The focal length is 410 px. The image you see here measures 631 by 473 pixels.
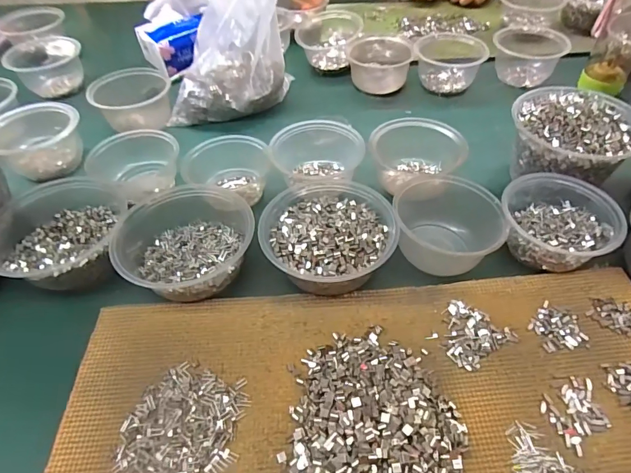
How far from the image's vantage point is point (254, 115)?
66.1 cm

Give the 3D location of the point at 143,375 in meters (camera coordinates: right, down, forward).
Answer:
(-0.150, 0.122, 0.369)

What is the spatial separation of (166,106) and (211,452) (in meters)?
0.529

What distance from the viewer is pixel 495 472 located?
30.1 centimetres

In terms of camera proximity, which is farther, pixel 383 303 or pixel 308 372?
pixel 383 303

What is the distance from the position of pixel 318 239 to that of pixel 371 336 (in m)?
0.104

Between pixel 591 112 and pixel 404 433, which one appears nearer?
pixel 404 433

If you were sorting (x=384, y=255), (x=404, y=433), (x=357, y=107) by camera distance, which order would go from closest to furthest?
(x=404, y=433) → (x=384, y=255) → (x=357, y=107)

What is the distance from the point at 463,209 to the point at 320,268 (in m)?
0.184

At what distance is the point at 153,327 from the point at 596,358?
0.402 metres

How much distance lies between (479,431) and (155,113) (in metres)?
0.616

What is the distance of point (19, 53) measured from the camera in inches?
27.18

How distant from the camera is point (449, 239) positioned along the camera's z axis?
1.544 ft

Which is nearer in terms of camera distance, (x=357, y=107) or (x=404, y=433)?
(x=404, y=433)

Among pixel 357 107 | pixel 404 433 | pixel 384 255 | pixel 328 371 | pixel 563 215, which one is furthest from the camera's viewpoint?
pixel 357 107

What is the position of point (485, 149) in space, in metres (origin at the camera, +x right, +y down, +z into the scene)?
(0.255, -0.130, 0.614)

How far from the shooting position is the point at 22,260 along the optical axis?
0.426 m

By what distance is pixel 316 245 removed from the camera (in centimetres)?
39.6

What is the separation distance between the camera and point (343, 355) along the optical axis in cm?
36.3

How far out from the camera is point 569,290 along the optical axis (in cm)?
40.4

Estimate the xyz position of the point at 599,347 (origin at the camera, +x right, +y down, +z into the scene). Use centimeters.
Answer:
(25.3, 9.8, 36.1)

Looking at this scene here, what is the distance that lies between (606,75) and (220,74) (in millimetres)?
584

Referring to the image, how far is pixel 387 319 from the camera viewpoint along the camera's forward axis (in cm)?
39.8
